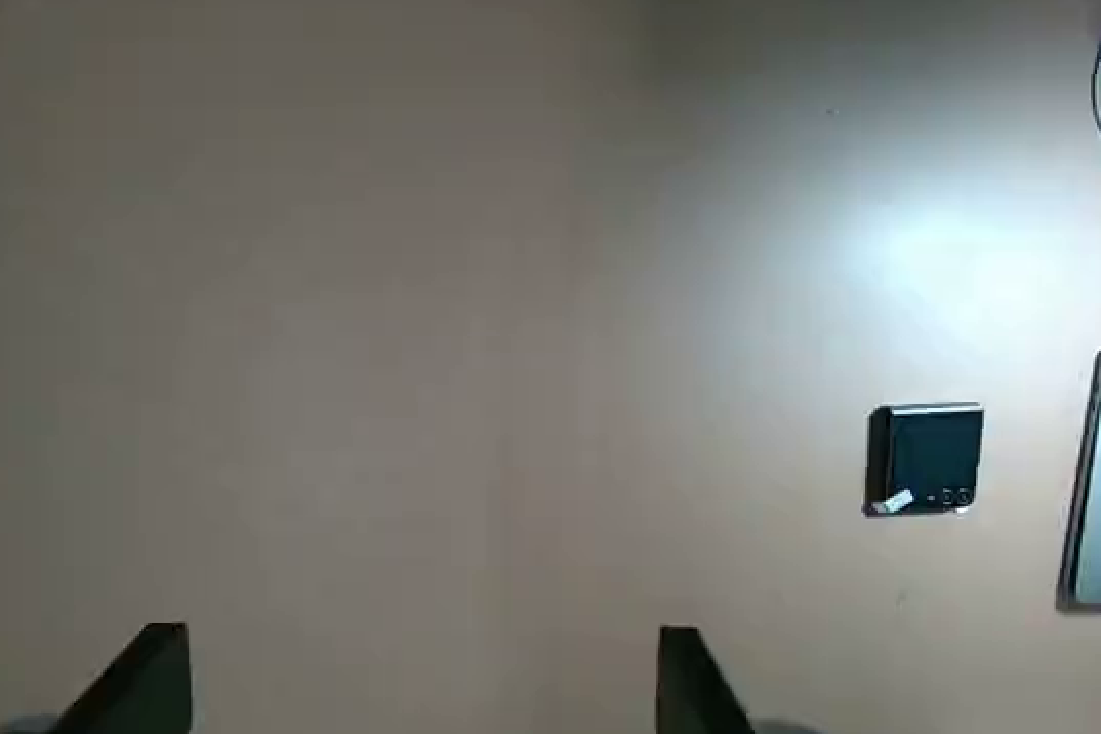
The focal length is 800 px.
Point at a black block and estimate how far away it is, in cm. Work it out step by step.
Position in the image: (927, 460)
Opposite edges: (868, 459), (979, 459)
Span in the image = 979 - 868 = 111 px
Physical span ≈ 8.8 cm
Distance = focal length × physical span / span in the image = 800 × 8.8 / 111 = 63.4 cm
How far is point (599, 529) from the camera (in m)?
0.64
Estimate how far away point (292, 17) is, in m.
0.57
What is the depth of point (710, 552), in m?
0.65
